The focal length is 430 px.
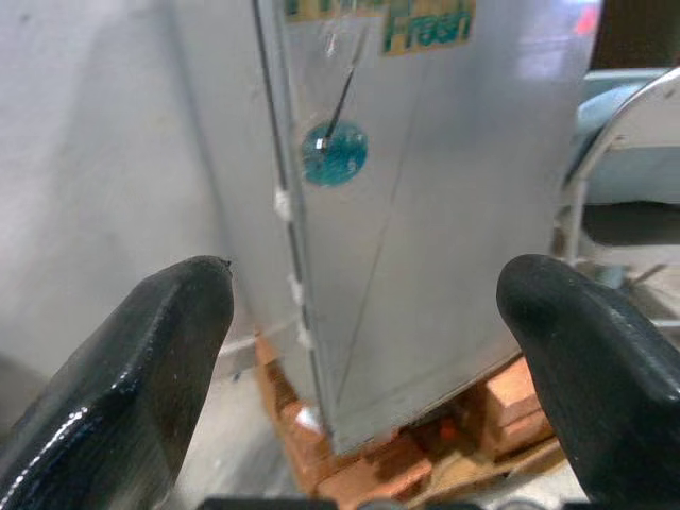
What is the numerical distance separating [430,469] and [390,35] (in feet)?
2.44

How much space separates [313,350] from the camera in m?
0.56

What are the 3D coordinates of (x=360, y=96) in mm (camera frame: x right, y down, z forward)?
(17, -153, 415)

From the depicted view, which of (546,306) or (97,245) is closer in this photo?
(546,306)

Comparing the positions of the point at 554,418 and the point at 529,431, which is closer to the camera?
the point at 554,418

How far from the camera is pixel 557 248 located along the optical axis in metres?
0.85

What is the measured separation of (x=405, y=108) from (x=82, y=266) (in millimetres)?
749

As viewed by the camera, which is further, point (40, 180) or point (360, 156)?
point (40, 180)

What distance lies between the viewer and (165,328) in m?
0.07

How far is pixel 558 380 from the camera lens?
8.0cm

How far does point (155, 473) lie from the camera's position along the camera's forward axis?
6.6 centimetres

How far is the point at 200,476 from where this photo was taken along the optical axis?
0.89 meters

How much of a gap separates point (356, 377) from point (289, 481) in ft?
1.34

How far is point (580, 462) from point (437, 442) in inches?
35.32

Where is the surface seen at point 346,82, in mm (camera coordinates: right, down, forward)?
(3, -161, 402)

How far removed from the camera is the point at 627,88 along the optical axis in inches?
28.49

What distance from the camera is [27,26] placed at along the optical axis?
686 millimetres

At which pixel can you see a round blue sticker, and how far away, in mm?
[335,153], 431 mm
